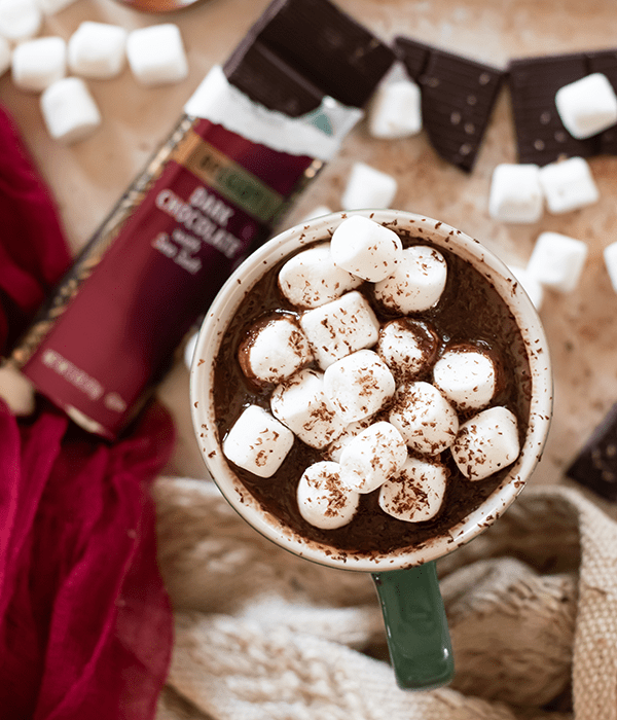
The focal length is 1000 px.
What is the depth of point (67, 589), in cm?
29.5
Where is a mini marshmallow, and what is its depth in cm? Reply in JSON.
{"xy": [315, 278], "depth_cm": 24.0}
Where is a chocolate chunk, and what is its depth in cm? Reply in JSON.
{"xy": [451, 98], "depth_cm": 32.1}
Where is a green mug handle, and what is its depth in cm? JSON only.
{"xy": [415, 626], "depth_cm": 25.0}
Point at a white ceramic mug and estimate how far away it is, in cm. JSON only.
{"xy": [400, 564], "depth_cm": 24.3}
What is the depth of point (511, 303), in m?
0.24
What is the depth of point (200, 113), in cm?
29.5
